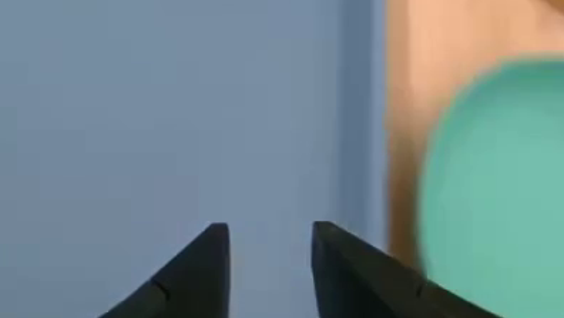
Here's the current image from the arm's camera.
Q1. what depth is the point at <4, 317> at
In mm, please.
A1. 176 millimeters

Q2. Depth to the point at <322, 171>, please. In mm, please.
A2. 246 millimeters

Q3. Which of the point at <305, 238> or the point at <10, 277> is the shorter distance from the camera?
A3. The point at <10, 277>

Q4. What depth would a depth sensor at the camera report for the point at <520, 317>? In mm, please.
A4. 263 millimeters

Q5. How far off is the point at <56, 104> from whoever took this picture? In mm, please.
A5. 213 millimeters

Q6. Guess how far the point at <262, 176> is from the lens. In mm, please.
A6. 237 millimeters

